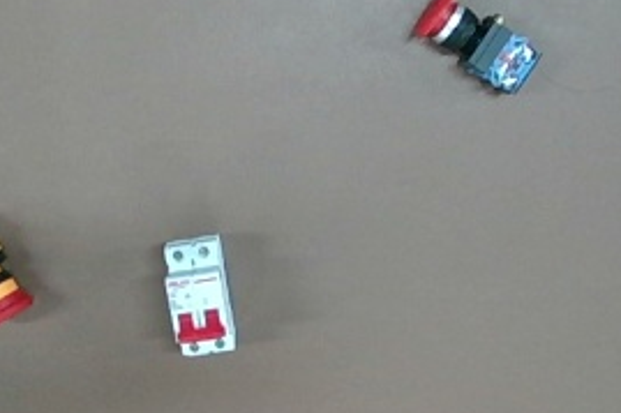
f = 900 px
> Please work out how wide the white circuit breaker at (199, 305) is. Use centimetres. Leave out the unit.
3.7
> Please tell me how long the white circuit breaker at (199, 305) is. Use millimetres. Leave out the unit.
78
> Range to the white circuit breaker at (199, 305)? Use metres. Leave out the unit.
0.579
